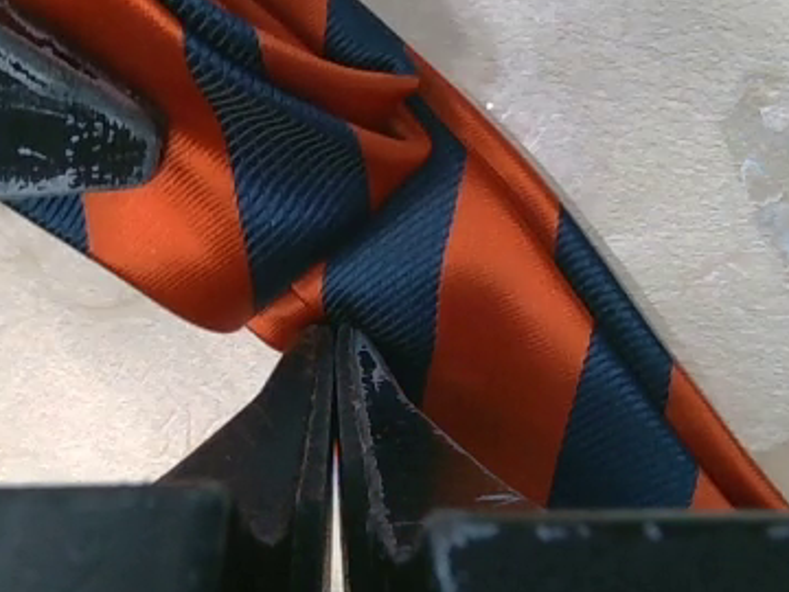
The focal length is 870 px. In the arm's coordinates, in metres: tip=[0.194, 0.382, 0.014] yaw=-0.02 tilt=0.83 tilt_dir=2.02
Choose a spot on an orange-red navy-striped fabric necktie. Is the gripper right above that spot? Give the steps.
Orange-red navy-striped fabric necktie: at (329, 185)
Where the gripper would land: (349, 337)
Gap right in the image ≈ 0.011 m (as if seen from straight overhead; perspective puts the point's pixel left of the landing spot)
Gap up in the image ≈ 0.030 m
Image right, in the arm's axes = (cos(yaw), sin(yaw)) = (cos(-0.02), sin(-0.02)) = (1.000, -0.020)
Image up, in the arm's axes = (-sin(yaw), cos(yaw)) = (0.020, 1.000)
Move = gap right × image right + gap up × image up = 0.011 × (1.000, -0.020) + 0.030 × (0.020, 1.000) = (0.012, 0.030) m
New position = tip + move = (0.194, 0.382) + (0.012, 0.030) = (0.206, 0.412) m
Distance to move = √(0.012² + 0.030²) = 0.032 m
Lined up (within 0.02 m)? 0.032 ≥ 0.02, so no
